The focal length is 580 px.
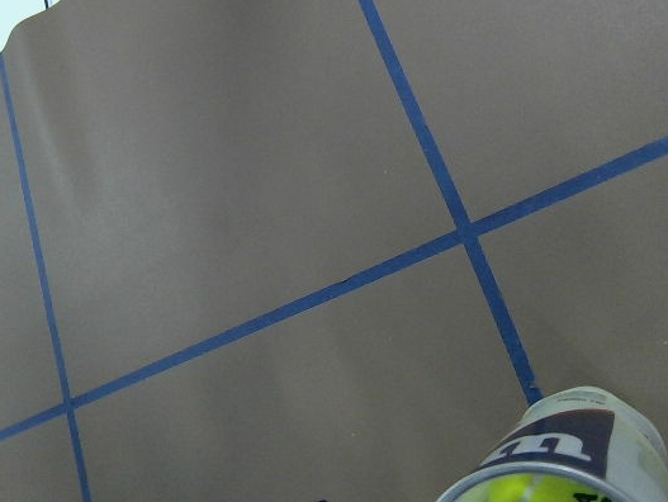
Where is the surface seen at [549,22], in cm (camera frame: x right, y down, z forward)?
(13.9, -14.8, 38.0)

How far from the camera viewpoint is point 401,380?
40.2 cm

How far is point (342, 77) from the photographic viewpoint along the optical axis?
443mm

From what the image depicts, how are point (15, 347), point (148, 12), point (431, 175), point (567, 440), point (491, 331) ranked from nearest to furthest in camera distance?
point (567, 440) → point (491, 331) → point (431, 175) → point (148, 12) → point (15, 347)

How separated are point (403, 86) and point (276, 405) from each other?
25.3 cm

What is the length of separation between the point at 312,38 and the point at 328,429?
298 mm

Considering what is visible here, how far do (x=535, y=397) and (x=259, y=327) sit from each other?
0.206m

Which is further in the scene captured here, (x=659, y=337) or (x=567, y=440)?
(x=659, y=337)

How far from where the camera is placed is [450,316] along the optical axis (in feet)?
1.283

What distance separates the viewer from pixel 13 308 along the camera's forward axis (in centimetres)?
58.7

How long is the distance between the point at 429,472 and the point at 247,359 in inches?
6.27

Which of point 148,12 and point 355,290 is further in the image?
point 148,12

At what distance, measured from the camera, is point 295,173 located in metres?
0.454

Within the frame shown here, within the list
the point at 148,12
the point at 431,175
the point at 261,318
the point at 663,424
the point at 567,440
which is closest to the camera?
the point at 567,440

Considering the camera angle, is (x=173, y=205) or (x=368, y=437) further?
(x=173, y=205)

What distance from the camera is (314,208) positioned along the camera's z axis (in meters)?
0.443

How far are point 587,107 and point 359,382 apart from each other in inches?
9.21

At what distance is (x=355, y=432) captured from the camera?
41.4 centimetres

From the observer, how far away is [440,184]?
0.402 metres

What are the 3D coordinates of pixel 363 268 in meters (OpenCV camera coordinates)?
(0.021, 0.012, 0.422)

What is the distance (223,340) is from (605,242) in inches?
11.27

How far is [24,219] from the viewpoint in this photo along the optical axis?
1.939ft

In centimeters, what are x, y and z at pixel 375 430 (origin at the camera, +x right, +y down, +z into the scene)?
(2.9, 12.4, 40.7)
